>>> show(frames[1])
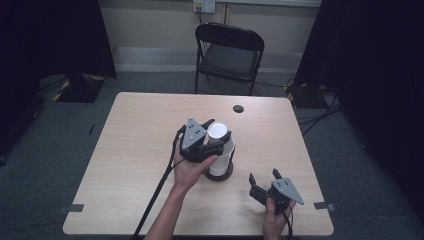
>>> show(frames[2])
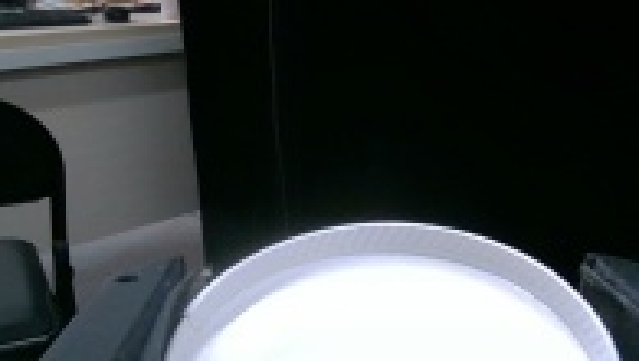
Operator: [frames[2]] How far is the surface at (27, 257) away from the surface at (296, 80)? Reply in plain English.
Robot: The straight-line distance between the surface at (27, 257) and the surface at (296, 80) is 0.67 m.
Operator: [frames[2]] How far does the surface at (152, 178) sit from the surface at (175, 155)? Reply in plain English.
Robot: The distance from the surface at (175, 155) to the surface at (152, 178) is 0.08 m.
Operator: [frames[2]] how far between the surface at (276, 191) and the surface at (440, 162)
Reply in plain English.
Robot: Taking depth into account, the surface at (276, 191) and the surface at (440, 162) are 0.44 m apart.
